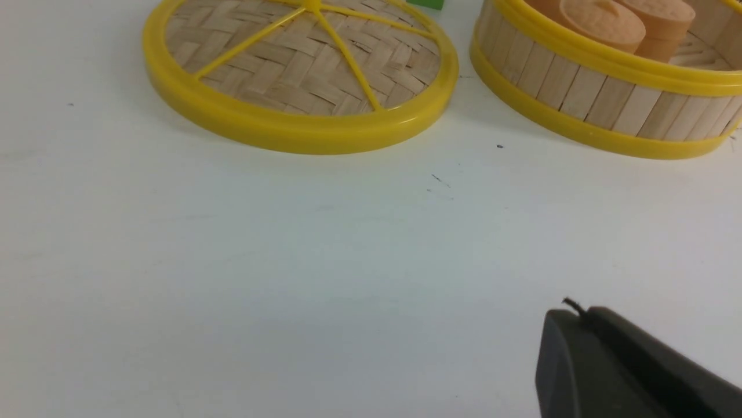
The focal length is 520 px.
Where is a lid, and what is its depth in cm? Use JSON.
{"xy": [301, 69], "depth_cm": 32.6}
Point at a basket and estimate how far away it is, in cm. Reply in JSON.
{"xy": [579, 87], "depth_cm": 34.8}
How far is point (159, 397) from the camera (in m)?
0.20
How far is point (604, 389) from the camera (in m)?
0.09
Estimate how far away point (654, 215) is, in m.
0.32
